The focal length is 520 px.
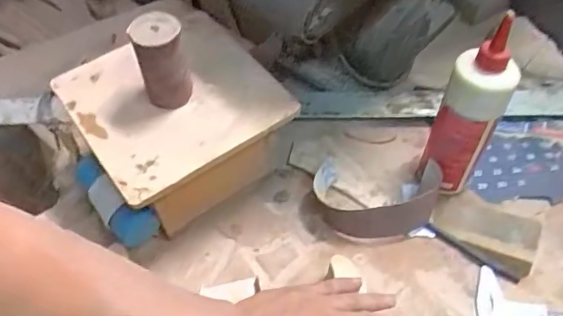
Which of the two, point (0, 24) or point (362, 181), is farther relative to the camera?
point (0, 24)

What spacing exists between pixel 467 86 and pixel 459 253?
0.195 m

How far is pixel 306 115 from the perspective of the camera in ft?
2.299

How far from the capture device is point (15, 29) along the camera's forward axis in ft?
4.339

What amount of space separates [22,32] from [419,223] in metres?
1.160

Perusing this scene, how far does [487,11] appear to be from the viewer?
849 mm

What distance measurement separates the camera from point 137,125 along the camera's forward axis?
1.732ft

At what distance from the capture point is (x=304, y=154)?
672 mm

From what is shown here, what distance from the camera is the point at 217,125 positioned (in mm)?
523

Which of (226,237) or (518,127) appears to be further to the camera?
(518,127)

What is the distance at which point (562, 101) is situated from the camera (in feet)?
2.362

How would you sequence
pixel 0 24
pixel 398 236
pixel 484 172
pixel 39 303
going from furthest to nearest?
pixel 0 24 → pixel 484 172 → pixel 398 236 → pixel 39 303

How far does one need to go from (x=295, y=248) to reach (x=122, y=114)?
239mm

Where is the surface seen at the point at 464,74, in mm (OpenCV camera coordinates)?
(183, -84, 520)

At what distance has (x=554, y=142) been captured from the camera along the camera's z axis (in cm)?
68.9

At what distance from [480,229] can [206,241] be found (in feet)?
1.043

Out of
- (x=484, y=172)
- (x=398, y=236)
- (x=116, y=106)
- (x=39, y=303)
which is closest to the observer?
(x=39, y=303)

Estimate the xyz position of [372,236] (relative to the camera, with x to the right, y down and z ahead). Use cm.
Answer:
(10.5, 9.0, 60.0)

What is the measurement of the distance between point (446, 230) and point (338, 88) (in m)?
0.249

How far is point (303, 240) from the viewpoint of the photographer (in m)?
0.602

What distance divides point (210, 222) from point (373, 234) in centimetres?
19.0

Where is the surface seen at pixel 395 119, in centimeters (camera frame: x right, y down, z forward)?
(15.5, -5.3, 70.9)

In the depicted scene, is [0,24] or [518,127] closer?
[518,127]
